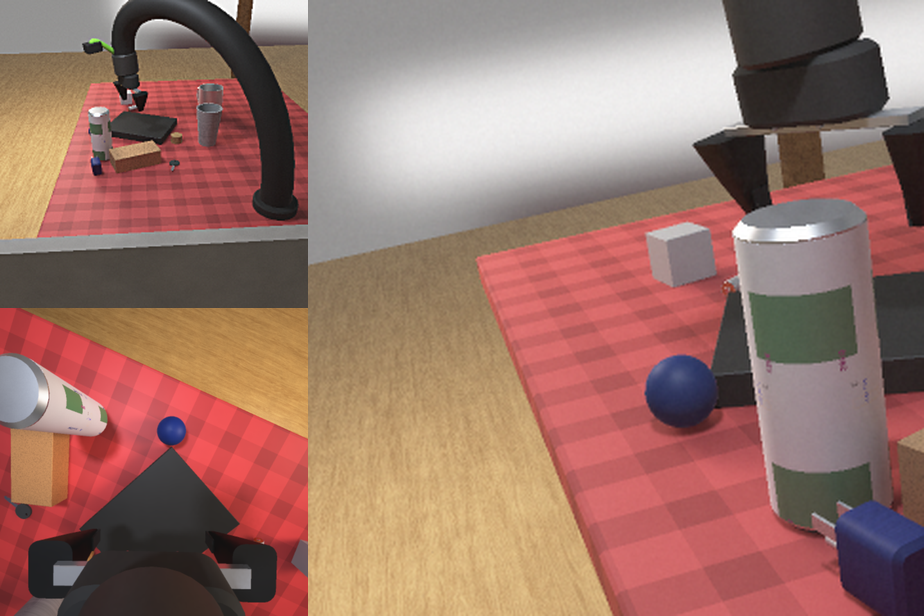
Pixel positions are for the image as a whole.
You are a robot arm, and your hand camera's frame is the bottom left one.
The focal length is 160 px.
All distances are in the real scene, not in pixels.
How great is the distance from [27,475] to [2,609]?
0.921 ft

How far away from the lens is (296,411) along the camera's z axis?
3.102 ft

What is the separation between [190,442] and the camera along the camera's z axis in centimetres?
24.2

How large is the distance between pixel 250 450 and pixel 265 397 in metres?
0.944

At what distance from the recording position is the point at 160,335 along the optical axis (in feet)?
3.079

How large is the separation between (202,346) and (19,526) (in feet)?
3.749

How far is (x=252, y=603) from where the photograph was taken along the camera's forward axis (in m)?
0.266

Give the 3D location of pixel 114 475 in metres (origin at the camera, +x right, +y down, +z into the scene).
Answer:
(-0.063, 0.021, 0.254)

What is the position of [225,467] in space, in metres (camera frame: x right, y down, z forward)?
(0.109, 0.008, 0.244)

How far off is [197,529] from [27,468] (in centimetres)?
25.3

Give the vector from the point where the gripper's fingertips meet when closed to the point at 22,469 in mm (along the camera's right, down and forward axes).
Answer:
(-178, -67, 50)

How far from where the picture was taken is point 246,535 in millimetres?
254

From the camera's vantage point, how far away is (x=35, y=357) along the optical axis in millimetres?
241

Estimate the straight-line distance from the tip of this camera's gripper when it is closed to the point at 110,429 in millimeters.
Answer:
163

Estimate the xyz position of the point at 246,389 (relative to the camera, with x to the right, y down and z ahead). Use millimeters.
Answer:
(545, -427, 946)

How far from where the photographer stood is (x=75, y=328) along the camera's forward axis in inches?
37.78

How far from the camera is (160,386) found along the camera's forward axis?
9.28 inches

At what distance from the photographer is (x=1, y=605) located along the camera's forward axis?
0.960ft

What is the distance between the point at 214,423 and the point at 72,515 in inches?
10.52

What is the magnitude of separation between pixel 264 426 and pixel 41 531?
1.280ft
